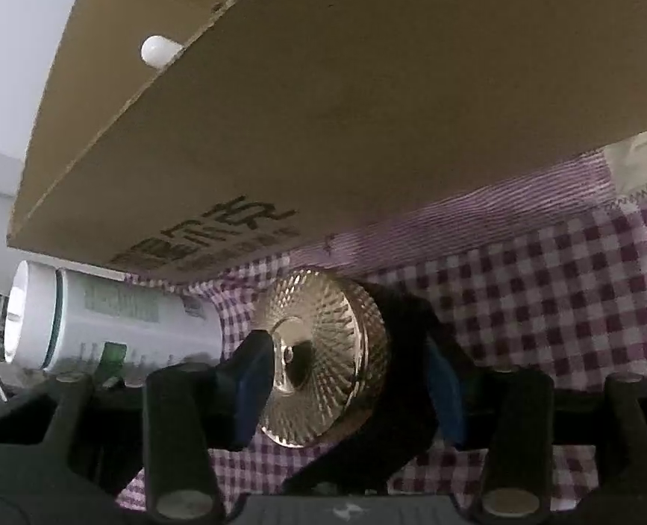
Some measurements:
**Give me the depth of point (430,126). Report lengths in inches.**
5.5 inches

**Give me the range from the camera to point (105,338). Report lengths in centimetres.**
24.2 centimetres

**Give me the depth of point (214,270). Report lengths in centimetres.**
29.0 centimetres

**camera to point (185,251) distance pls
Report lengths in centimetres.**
26.0 centimetres

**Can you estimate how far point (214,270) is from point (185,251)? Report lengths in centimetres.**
3.2 centimetres

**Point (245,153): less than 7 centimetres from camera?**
no

